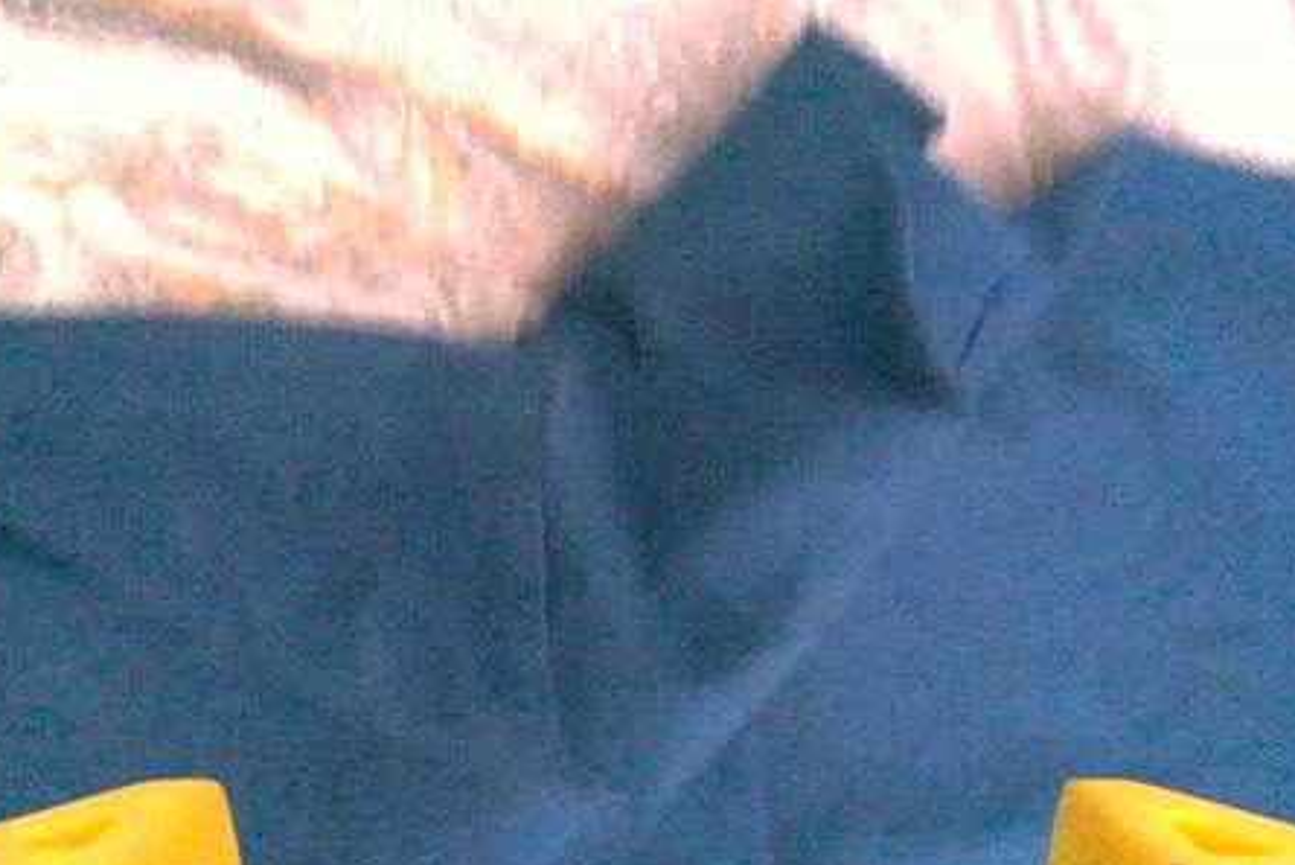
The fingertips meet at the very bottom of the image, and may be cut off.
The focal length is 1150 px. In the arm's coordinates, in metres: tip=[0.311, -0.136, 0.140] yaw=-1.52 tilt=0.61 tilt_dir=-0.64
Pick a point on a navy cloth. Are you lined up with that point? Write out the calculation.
Navy cloth: at (440, 575)
Spot straight below the gripper: (377, 627)
Offset right in the picture ≈ 0.010 m
Offset up in the picture ≈ 0.008 m
Picture right, in the arm's axes = (cos(yaw), sin(yaw)) = (cos(-1.52), sin(-1.52)) = (0.051, -0.999)
Picture up, in the arm's axes = (-sin(yaw), cos(yaw)) = (0.999, 0.051)
Move = offset right × picture right + offset up × picture up = 0.010 × (0.051, -0.999) + 0.008 × (0.999, 0.051) = (0.009, -0.010) m
Target = tip + move = (0.311, -0.136) + (0.009, -0.010) = (0.320, -0.146) m
Distance to move = √(0.009² + (-0.010)²) = 0.013 m
Lined up (within 0.02 m)? 0.013 < 0.02, so yes
